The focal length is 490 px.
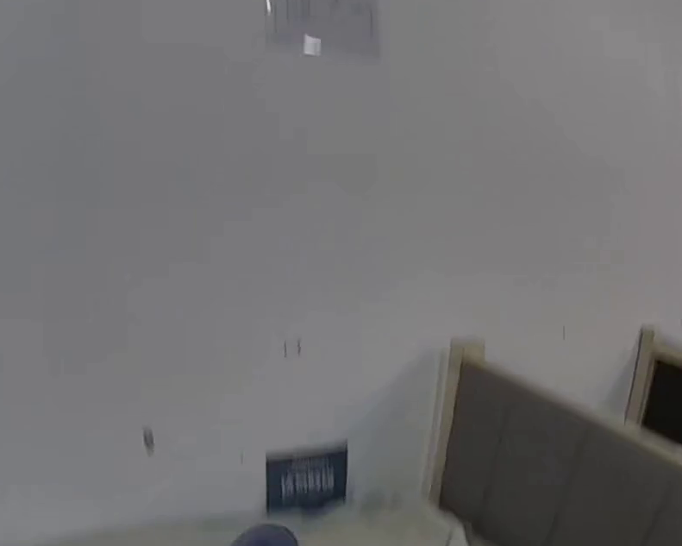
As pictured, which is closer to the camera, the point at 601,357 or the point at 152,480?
the point at 152,480

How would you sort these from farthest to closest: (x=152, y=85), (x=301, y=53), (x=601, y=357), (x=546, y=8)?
(x=601, y=357) → (x=546, y=8) → (x=301, y=53) → (x=152, y=85)

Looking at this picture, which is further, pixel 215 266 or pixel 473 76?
pixel 473 76

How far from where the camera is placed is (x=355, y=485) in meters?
0.95

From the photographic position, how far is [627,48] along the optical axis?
1.21 meters

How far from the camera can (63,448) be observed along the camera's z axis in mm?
702

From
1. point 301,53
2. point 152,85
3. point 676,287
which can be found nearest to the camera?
point 152,85

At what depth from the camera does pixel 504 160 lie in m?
1.03

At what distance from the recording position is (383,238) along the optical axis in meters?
0.92

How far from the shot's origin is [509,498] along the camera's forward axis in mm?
731

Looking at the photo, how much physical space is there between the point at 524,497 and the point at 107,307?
2.427 feet

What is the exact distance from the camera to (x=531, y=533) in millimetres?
669

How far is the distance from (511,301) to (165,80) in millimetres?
828

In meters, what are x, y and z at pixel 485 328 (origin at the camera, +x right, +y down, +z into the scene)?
(0.319, 0.111, 1.053)

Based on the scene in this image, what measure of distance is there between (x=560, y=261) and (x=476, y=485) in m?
0.59

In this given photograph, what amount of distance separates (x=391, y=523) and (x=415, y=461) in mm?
208

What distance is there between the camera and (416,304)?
0.97 metres

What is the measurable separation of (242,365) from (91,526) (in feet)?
1.38

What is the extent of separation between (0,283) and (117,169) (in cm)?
26.1

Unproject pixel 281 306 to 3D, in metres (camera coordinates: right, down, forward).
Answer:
(-0.103, 0.058, 0.850)

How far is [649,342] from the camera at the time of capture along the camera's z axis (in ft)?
4.39

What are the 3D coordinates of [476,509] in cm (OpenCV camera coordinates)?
(26.0, 41.2, 80.2)

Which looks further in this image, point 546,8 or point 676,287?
point 676,287
